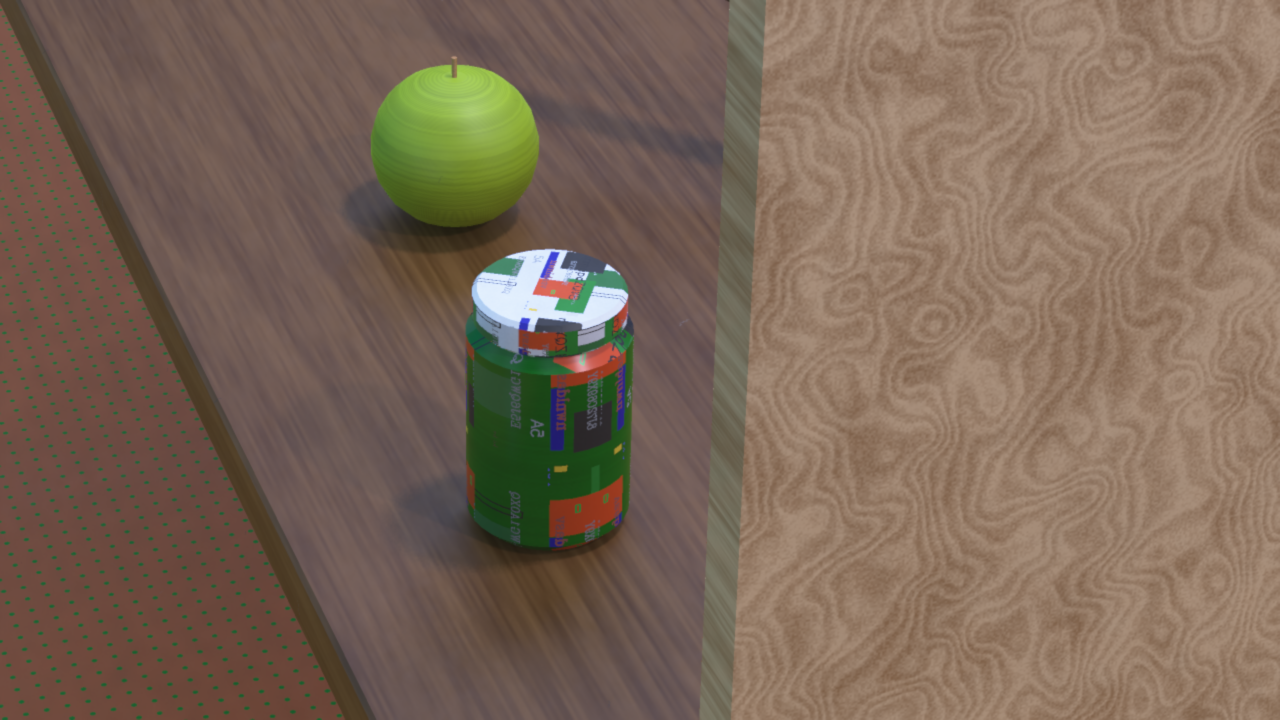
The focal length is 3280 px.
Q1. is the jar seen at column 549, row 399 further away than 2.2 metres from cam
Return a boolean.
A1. False

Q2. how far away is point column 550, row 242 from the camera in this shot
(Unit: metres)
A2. Approx. 1.56 metres.

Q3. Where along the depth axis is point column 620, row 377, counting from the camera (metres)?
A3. Approx. 1.32 metres.

